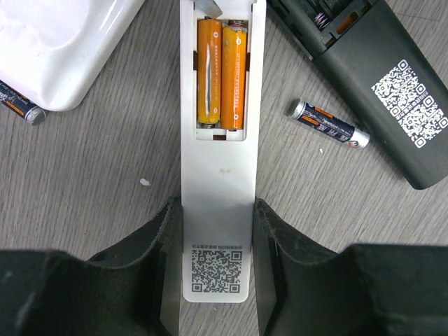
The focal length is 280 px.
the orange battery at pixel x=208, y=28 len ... 4 centimeters.
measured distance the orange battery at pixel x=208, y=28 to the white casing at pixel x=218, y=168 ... 6 centimeters.
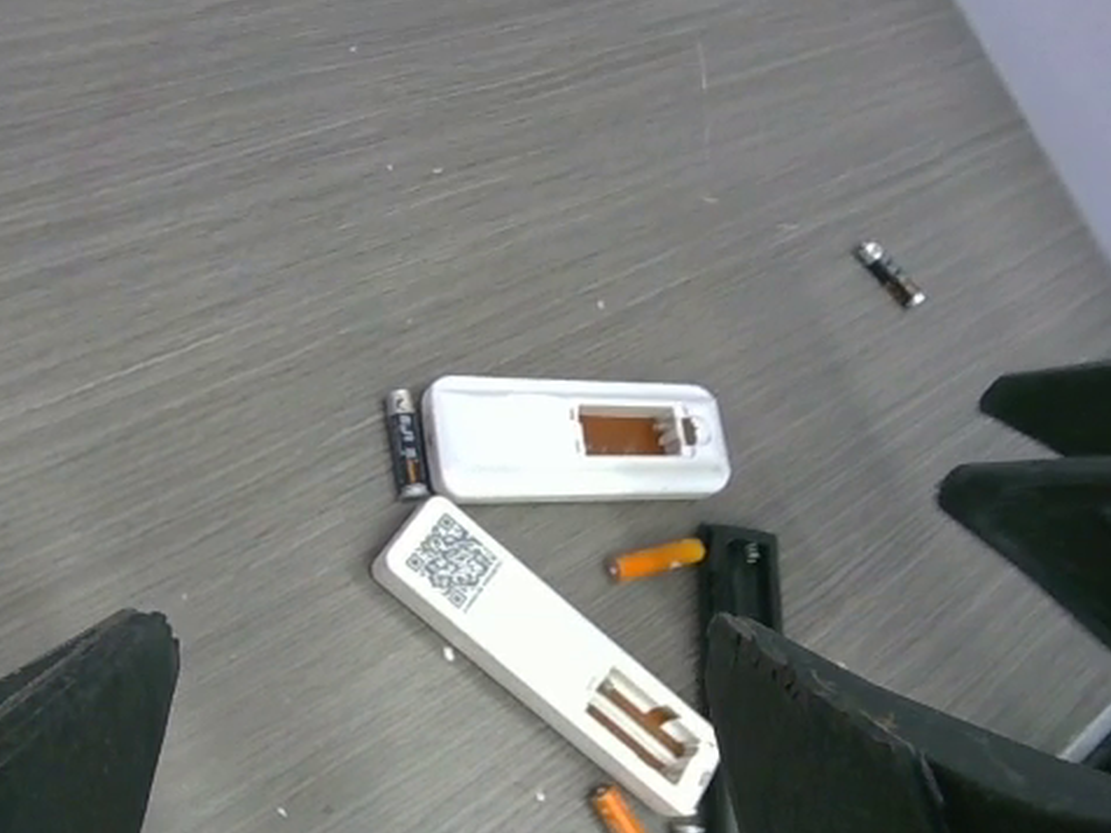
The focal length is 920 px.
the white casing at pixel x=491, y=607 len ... 15 centimeters.
